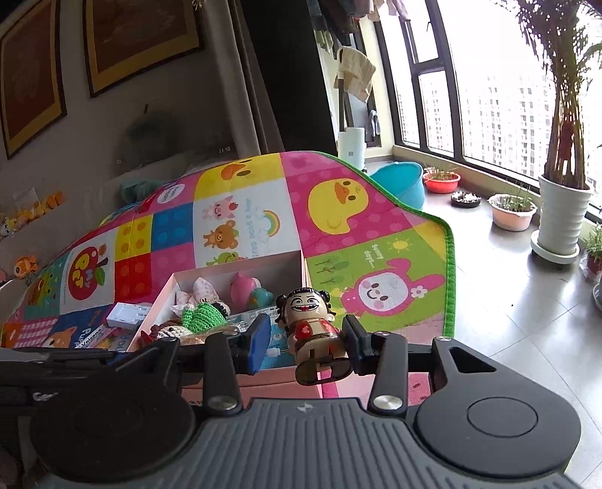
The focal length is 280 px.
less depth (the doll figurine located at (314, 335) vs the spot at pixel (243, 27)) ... The doll figurine located at (314, 335).
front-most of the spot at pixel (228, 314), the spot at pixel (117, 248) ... The spot at pixel (228, 314).
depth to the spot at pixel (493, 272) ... 45.5 inches.
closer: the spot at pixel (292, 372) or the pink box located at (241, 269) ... The spot at pixel (292, 372).
